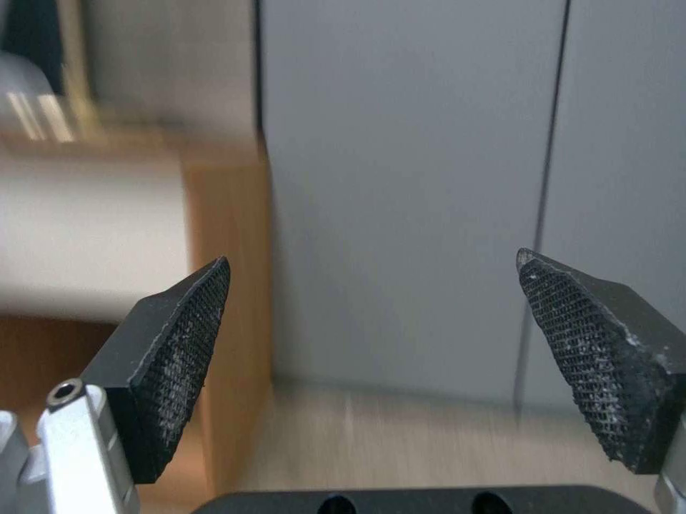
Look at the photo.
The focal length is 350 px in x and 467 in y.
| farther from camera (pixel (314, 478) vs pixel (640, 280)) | pixel (640, 280) |
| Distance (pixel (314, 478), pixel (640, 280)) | 0.608 m |
